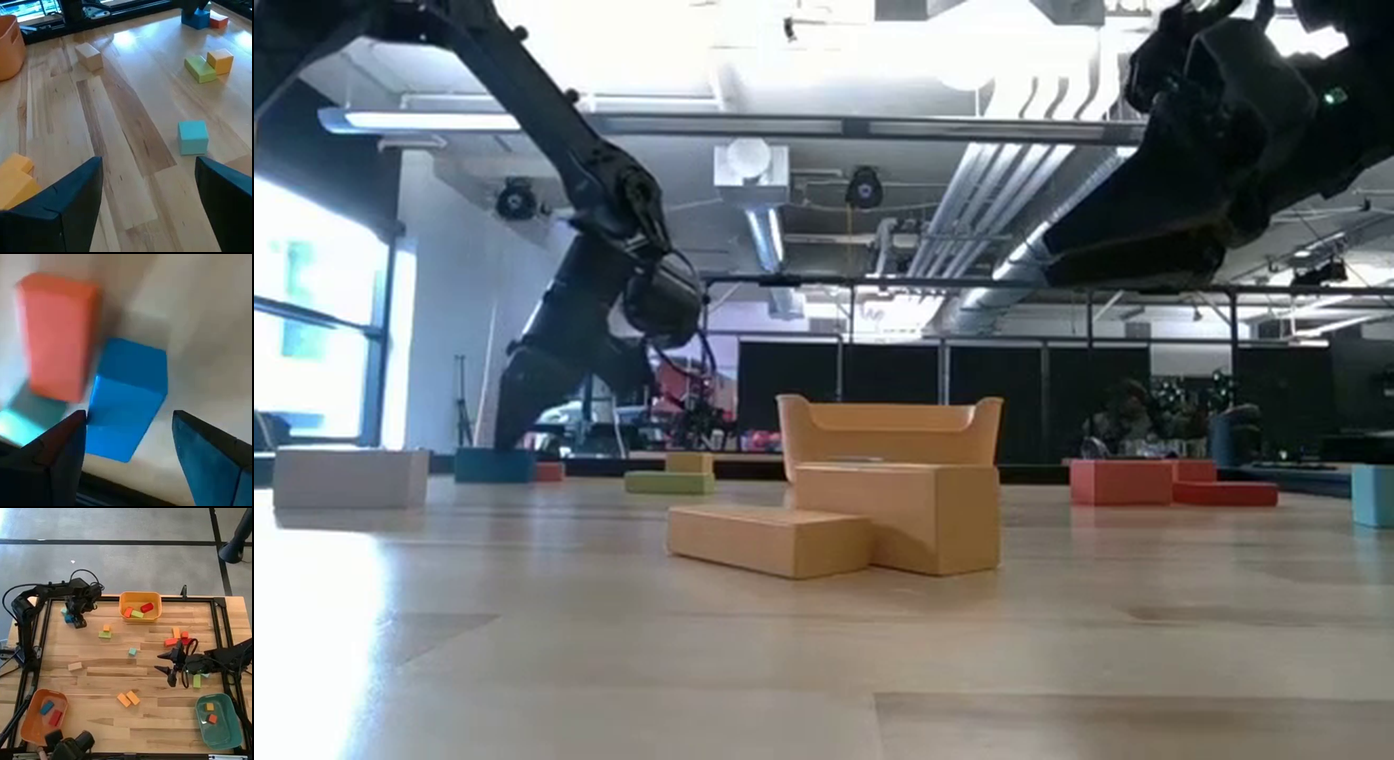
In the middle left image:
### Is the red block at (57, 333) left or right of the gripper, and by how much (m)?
Close to 0.034 meters to the left.

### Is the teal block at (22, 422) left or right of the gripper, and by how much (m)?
Close to 0.058 meters to the left.

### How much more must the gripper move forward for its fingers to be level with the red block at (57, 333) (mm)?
5 millimeters in the pointing direction.

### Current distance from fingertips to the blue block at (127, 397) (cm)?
Roughly 1.6 centimeters.

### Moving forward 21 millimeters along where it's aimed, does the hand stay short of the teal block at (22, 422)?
no

